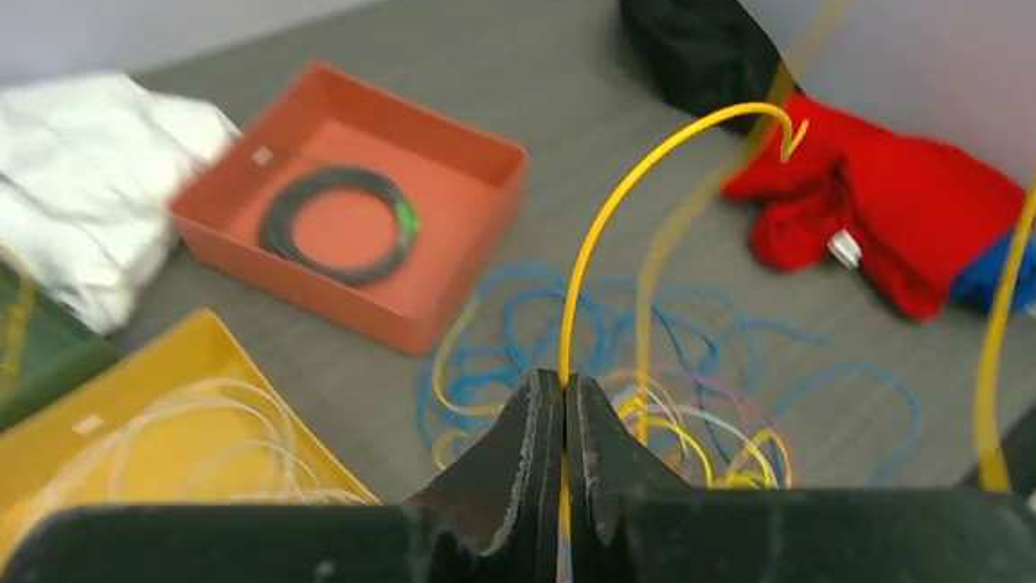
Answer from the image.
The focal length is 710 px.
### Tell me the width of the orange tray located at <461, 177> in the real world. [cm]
Around 20.7 cm across.

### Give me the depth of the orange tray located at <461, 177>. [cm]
The depth is 61.3 cm.

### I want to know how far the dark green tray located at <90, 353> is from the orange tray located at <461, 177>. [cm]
Roughly 30.7 cm in a straight line.

